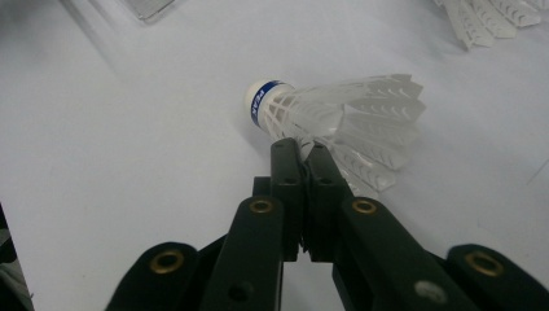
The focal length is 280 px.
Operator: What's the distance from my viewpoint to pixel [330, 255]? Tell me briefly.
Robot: Roughly 80 millimeters.
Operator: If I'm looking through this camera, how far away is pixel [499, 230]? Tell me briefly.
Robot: 113 millimeters, roughly.
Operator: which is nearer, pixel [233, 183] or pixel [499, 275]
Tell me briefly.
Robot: Pixel [499, 275] is in front.
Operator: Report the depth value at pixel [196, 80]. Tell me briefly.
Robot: Depth: 181 millimeters.
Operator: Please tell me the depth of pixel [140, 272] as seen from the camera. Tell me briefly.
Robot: It's 54 millimeters away.
